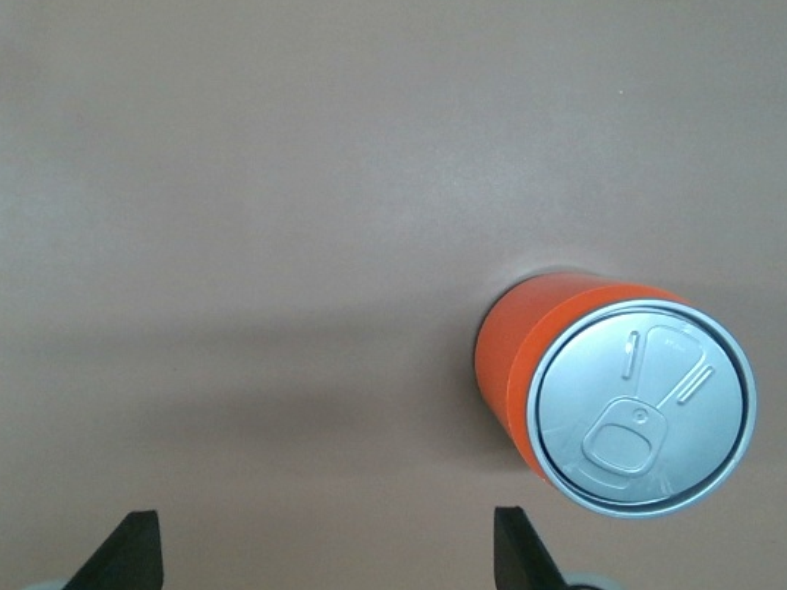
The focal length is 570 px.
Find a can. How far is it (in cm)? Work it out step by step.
Location: (620, 390)
Edges: (549, 482), (675, 295)
Apparent span = sqrt((675 - 549)^2 + (482 - 295)^2) = 225 px
True span ≈ 16.5 cm
Depth = focal length * true span / apparent span = 570 * 16.5 / 225 = 41.8 cm
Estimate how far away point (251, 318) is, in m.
0.623
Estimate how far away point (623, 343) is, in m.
0.405
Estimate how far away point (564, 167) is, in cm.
58.4
